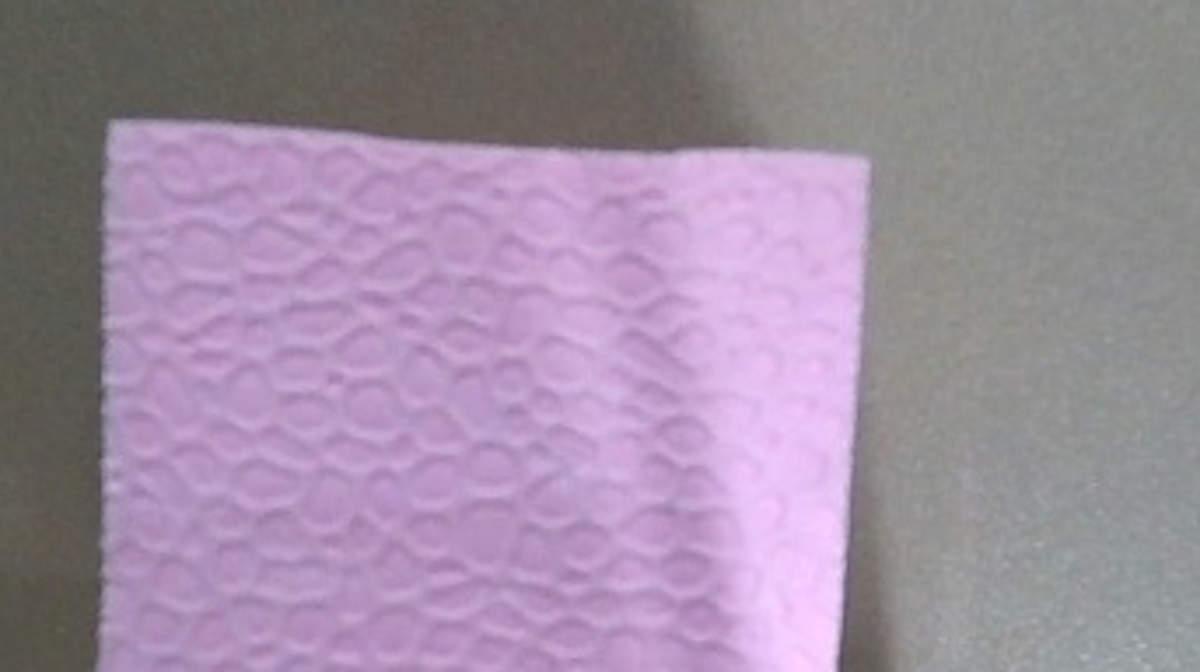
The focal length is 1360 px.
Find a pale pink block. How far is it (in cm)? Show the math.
Pixel: (484, 425)
Edge pixels: (106, 495), (843, 537)
Span in pixels = √((843 - 106)² + (537 - 495)²) = 738 px
Real span ≈ 5.9 cm
Distance from the camera = focal length × real span / span in pixels = 1360 × 5.9 / 738 = 10.9 cm
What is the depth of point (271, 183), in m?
0.10
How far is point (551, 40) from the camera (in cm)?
16.5
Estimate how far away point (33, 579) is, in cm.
17.6
